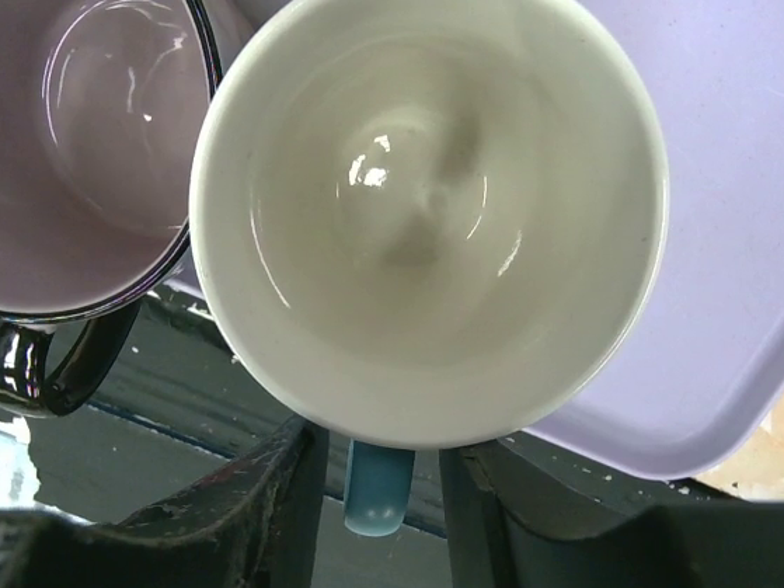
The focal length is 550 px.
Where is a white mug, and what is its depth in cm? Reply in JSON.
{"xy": [428, 185], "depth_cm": 16.7}
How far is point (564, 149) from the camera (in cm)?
11.2
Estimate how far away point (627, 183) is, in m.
0.096
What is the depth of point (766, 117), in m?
0.184
